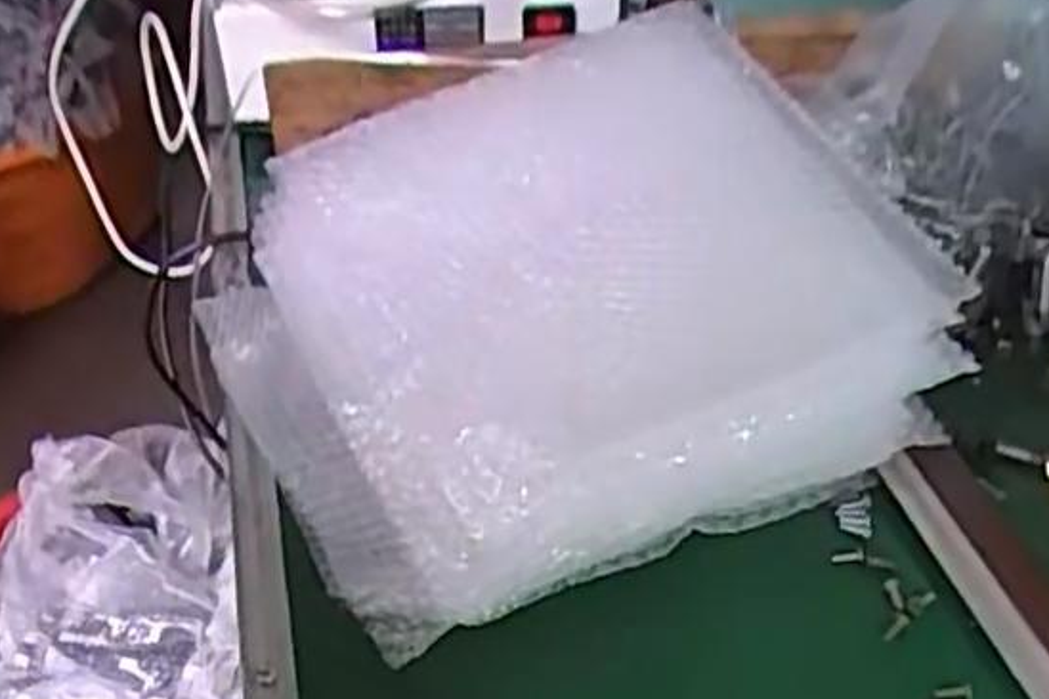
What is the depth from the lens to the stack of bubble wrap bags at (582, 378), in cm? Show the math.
Edges: (252, 442), (887, 196)
True size parallel to the image plane: about 27.6 cm
Size in pixels = sqrt((887 - 252)^2 + (442 - 196)^2) = 681 px
Focal length: about 1200 px
Depth = focal length * true size / size in pixels = 1200 * 27.6 / 681 = 48.6 cm
